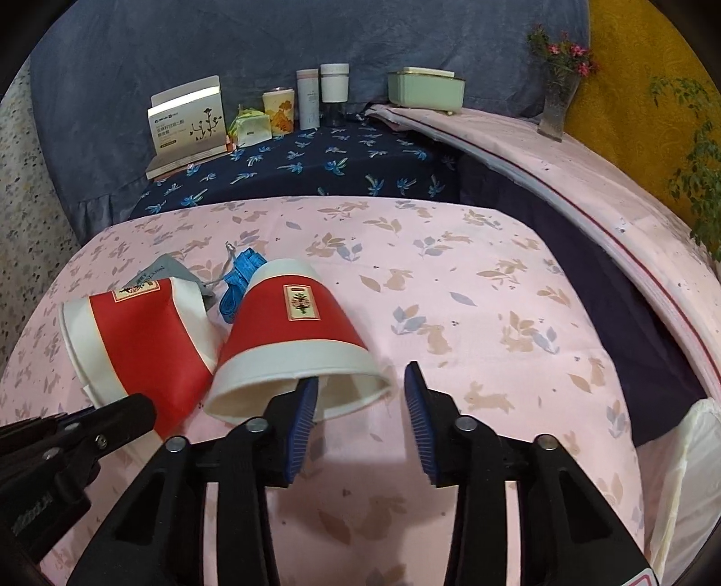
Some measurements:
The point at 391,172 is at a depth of 0.53 m.
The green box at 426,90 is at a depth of 0.55 m.
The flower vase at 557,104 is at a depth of 0.57 m.
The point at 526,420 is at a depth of 0.13 m.
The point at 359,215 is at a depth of 0.26 m.
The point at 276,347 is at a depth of 0.11 m.
